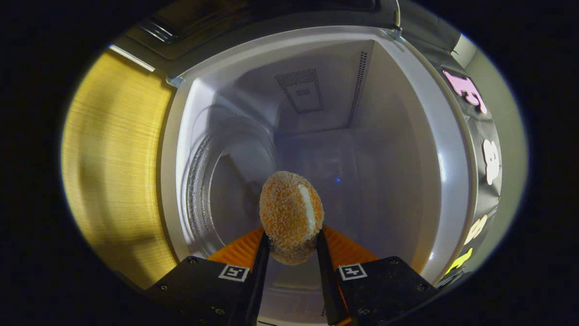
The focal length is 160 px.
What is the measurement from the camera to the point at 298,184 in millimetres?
121

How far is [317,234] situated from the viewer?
0.379 ft

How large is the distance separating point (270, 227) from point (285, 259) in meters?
0.036

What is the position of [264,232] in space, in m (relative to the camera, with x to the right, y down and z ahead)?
(-0.022, 0.069, 0.124)

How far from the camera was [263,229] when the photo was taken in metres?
0.128

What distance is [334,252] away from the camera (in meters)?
0.087

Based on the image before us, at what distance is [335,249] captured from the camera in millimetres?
92

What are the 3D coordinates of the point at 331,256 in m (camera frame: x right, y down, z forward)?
(0.027, 0.069, 0.084)

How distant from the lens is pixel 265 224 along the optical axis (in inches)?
4.73

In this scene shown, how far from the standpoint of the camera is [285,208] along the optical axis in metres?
0.115

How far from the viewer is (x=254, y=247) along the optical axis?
98 millimetres

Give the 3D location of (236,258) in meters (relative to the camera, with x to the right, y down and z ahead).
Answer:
(-0.035, 0.070, 0.081)

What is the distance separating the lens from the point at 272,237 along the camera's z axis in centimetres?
11.4

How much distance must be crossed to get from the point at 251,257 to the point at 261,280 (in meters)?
0.021
